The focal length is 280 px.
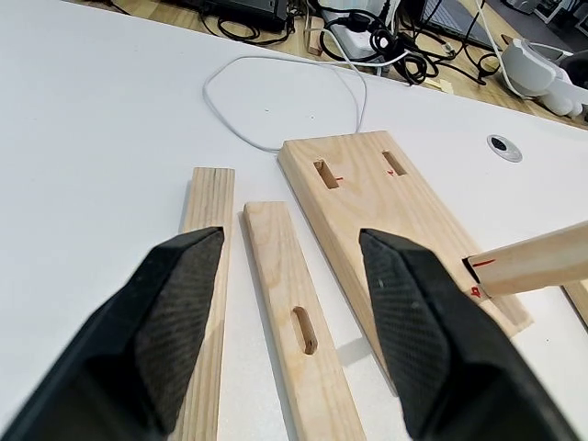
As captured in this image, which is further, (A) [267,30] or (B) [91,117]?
(A) [267,30]

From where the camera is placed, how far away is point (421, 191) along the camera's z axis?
0.278 meters

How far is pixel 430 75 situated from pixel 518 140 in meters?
0.178

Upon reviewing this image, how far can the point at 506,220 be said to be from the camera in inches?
13.02

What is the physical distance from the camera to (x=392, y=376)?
7.6cm

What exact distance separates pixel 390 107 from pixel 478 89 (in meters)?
0.262

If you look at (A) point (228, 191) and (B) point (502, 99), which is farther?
(B) point (502, 99)

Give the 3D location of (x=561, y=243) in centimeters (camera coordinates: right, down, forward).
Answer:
(17.6, 1.0, 18.1)

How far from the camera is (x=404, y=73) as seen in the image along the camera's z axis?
1.447 feet

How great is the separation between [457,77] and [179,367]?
2.106 ft

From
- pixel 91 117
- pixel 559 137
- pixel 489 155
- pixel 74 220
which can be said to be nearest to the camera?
pixel 74 220

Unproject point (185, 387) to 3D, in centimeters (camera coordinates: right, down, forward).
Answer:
(-2.8, 4.2, 7.3)

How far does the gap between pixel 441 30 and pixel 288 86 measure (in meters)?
0.508

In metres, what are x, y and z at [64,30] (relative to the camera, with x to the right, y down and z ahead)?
(-0.245, -0.212, 0.294)

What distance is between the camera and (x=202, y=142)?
0.266m

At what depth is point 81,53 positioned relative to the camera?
0.283 meters

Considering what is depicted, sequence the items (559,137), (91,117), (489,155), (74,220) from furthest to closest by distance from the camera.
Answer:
(559,137) > (489,155) > (91,117) > (74,220)

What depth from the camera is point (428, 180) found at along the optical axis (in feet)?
1.088

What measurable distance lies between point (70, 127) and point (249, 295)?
209mm

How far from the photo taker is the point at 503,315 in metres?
0.226

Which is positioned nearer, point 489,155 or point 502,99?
point 489,155

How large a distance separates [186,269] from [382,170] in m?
0.245

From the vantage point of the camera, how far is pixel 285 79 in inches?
13.97
